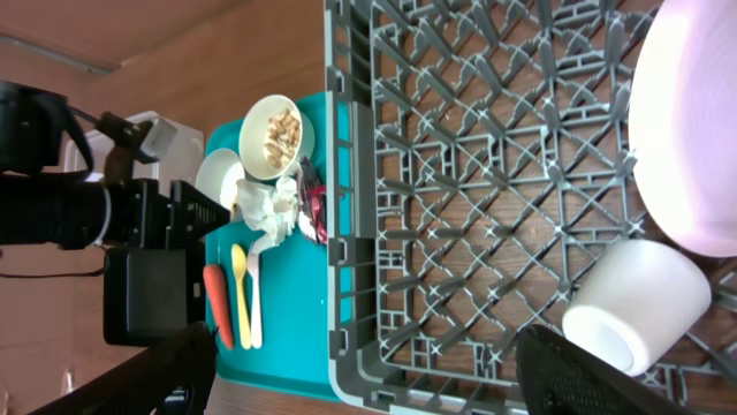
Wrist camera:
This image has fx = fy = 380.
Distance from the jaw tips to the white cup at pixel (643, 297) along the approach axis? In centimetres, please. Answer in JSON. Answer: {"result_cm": 13.1}
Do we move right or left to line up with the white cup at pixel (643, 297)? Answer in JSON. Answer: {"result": "right"}
